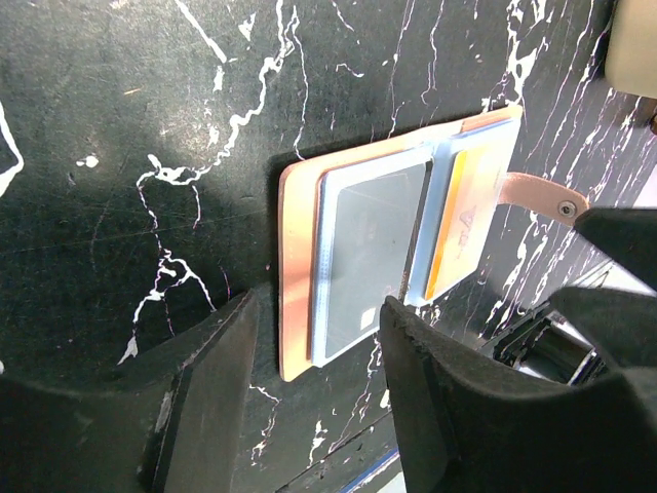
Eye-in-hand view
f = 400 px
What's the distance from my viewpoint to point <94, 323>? 0.113 m.
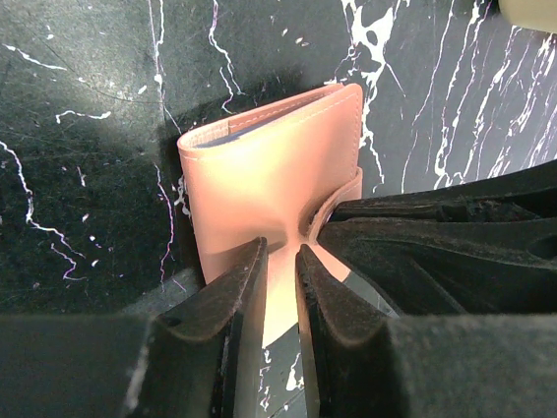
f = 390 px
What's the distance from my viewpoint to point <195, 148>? 0.112 m.
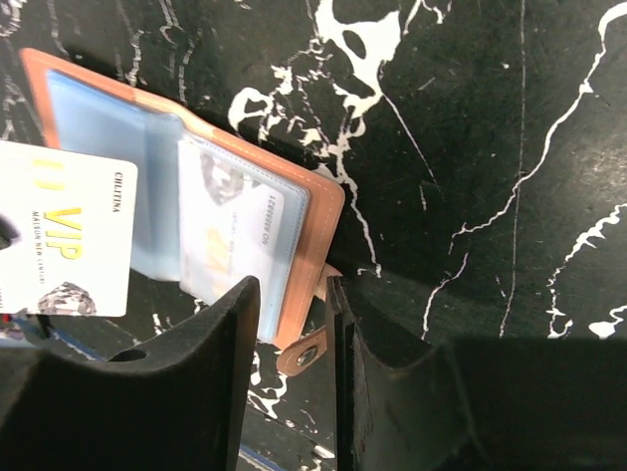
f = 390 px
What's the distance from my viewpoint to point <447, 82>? 0.115 m.
